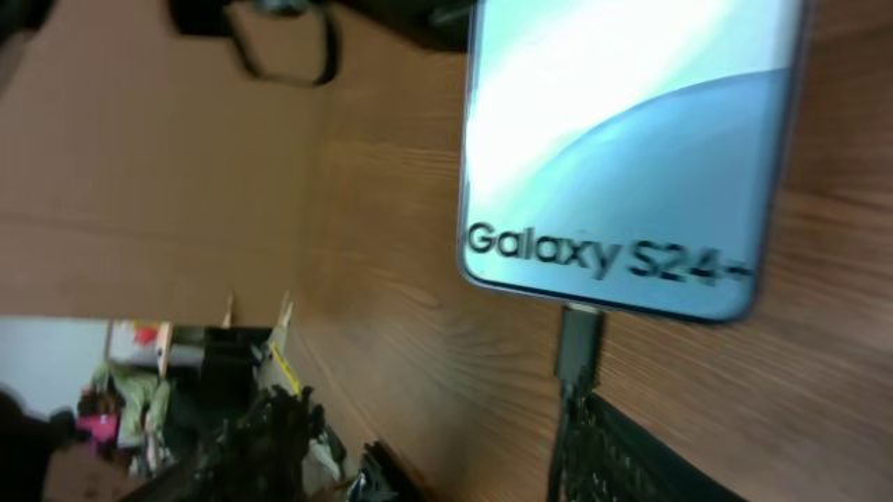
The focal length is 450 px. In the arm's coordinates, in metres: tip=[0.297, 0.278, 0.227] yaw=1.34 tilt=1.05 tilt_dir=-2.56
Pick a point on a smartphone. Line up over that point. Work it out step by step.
Smartphone: at (634, 91)
Going straight down, the gripper lands at: (795, 374)
Offset right in the picture ≈ 0.028 m, after correcting for the viewing angle (in raw pixels, the point is left of the landing spot)
Offset up in the picture ≈ 0.076 m
Picture right, in the arm's axes = (cos(yaw), sin(yaw)) = (cos(1.34), sin(1.34)) = (0.229, 0.973)
Picture up, in the arm's axes = (-sin(yaw), cos(yaw)) = (-0.973, 0.229)
Move = offset right × picture right + offset up × picture up = 0.028 × (0.229, 0.973) + 0.076 × (-0.973, 0.229) = (-0.068, 0.045) m
New position = tip + move = (0.297, 0.278) + (-0.068, 0.045) = (0.229, 0.323) m
Distance to move = √((-0.068)² + 0.045²) = 0.082 m
Lined up before moving (within 0.02 m)? 0.082 ≥ 0.02, so no
